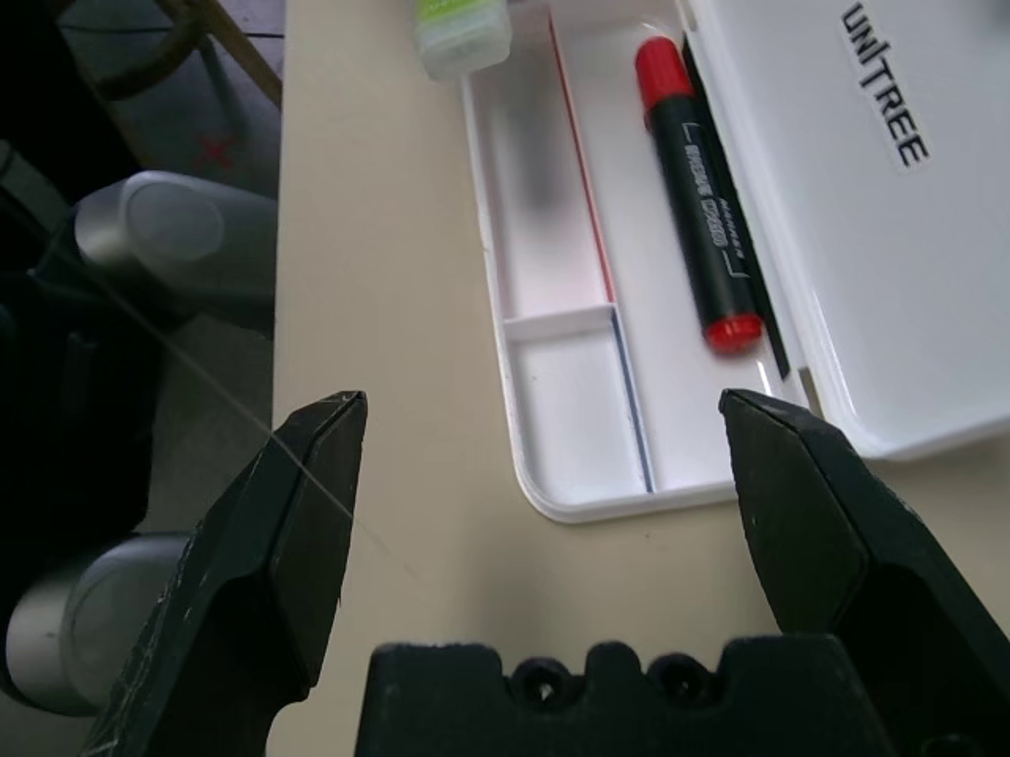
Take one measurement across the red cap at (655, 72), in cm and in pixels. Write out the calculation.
Actual size ≈ 1.6 cm
Endpoints: (639, 78), (682, 63)
Size in the image = sqrt((682 - 639)^2 + (78 - 63)^2) = 46 px
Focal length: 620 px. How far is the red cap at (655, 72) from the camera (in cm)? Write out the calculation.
Depth = focal length * actual size / size in the image = 620 * 1.6 / 46 = 21.6 cm
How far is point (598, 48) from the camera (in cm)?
24.4
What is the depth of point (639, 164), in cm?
22.3
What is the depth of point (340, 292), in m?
0.222
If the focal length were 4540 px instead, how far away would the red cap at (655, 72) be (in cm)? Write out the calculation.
Depth = focal length * actual size / size in the image = 4540 * 1.6 / 46 = 157.9 cm
